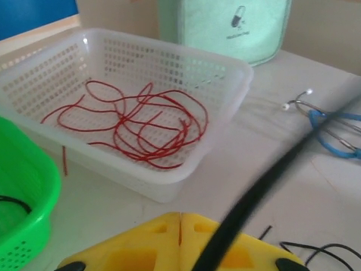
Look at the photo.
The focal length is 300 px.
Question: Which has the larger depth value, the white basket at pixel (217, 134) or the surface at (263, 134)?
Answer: It's the surface at (263, 134).

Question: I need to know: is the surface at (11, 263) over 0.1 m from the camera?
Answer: yes

